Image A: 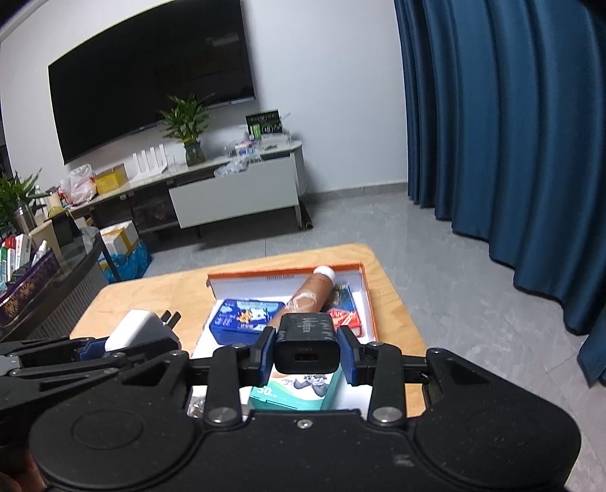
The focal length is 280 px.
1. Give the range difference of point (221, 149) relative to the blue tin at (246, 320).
4.1 feet
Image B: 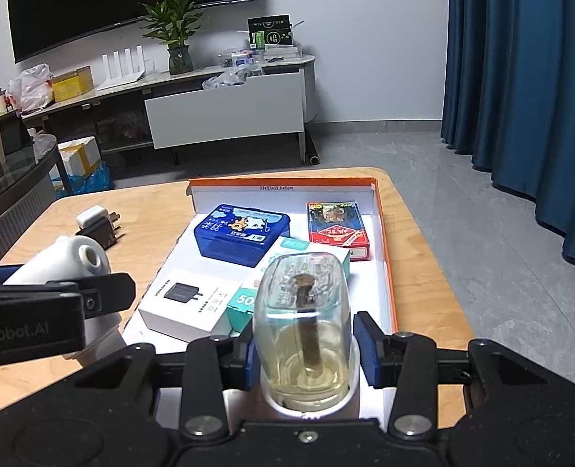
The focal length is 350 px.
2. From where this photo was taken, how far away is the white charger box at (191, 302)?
0.9 feet
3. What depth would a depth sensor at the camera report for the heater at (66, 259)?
0.5 feet
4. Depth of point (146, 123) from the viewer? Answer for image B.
4.7 feet
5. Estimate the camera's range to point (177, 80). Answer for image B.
4.3 feet
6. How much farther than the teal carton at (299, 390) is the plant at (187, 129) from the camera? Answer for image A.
3.3 feet
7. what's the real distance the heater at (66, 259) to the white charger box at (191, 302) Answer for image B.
0.5 feet
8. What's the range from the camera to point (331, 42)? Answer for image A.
4.1 feet
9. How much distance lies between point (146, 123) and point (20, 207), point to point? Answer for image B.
3.1 feet
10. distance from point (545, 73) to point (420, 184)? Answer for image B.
2.1 feet
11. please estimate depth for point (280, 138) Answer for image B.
5.9 feet
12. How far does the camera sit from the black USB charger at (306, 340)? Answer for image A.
0.4 feet
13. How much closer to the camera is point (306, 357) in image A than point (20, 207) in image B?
1.6 feet
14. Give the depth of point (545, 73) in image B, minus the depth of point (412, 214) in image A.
-2.1 feet
